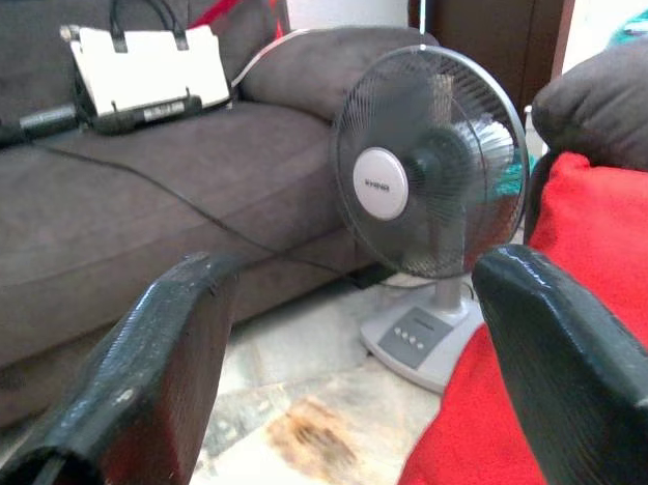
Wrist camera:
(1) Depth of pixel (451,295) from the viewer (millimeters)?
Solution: It's 818 mm away.
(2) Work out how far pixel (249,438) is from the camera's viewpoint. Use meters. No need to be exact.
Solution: 0.71 m or so.
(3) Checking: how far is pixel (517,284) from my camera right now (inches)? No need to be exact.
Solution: Depth: 3 in.
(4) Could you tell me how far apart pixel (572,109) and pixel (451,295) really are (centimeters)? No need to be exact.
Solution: Approximately 49 cm.
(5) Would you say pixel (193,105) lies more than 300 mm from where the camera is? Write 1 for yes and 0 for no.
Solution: 1
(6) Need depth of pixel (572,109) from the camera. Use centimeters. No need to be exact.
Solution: 39 cm from the camera.
